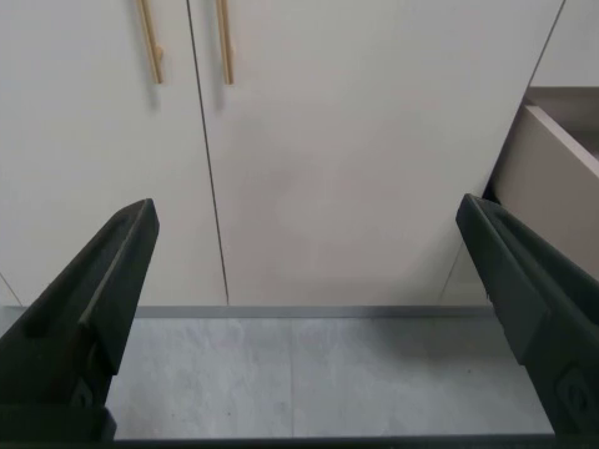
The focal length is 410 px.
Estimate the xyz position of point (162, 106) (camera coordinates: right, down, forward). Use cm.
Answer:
(-16.8, -14.4, 49.5)

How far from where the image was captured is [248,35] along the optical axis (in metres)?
0.45

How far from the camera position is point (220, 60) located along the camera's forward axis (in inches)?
18.19

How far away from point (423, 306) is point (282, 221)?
419 millimetres

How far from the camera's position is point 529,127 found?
554 mm

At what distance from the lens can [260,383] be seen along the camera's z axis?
0.79 m

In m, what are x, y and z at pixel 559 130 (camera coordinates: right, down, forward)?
(0.317, -0.115, 0.515)

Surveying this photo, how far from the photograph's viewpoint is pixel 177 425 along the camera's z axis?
71.7 cm

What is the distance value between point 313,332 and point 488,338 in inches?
14.73

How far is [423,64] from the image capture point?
0.49m

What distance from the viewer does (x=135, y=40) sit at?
1.443ft

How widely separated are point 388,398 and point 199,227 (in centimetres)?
49.4

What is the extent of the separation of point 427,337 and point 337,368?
209 mm

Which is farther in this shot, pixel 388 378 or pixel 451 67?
pixel 388 378

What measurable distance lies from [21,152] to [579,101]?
865 millimetres

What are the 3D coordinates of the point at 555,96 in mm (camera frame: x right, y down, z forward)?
(418, -209, 690)

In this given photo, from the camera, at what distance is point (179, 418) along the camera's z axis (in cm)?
72.8

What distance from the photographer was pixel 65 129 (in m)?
0.51

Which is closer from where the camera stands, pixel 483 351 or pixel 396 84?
pixel 396 84

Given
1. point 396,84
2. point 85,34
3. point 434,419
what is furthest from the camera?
point 434,419

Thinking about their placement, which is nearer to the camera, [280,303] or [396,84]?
[396,84]

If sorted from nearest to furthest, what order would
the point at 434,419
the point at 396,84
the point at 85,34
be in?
the point at 85,34 < the point at 396,84 < the point at 434,419

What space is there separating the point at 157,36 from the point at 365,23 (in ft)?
0.74
